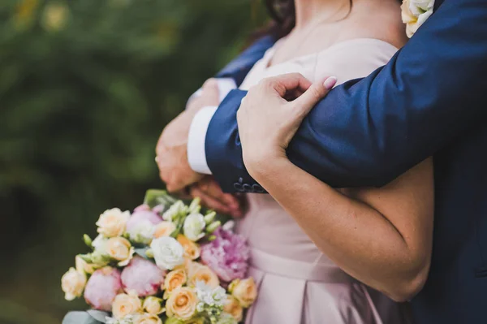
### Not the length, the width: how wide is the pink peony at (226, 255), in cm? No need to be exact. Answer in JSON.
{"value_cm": 6}

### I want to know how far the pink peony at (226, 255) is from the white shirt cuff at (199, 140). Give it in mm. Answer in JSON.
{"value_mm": 146}

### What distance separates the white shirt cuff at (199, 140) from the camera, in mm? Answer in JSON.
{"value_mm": 1117}

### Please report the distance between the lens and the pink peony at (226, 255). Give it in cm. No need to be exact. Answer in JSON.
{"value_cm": 113}

